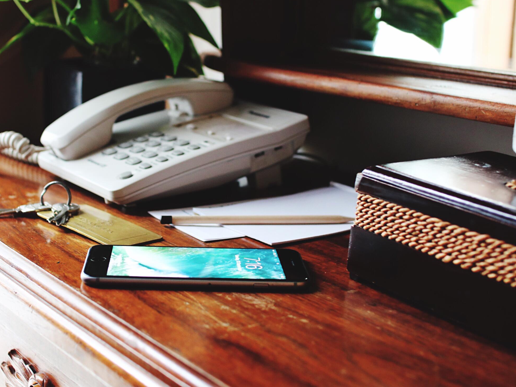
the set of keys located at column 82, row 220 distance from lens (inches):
23.3
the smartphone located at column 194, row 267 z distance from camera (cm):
51.3
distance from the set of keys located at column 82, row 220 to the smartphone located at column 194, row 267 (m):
0.116
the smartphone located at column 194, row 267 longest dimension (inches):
5.5
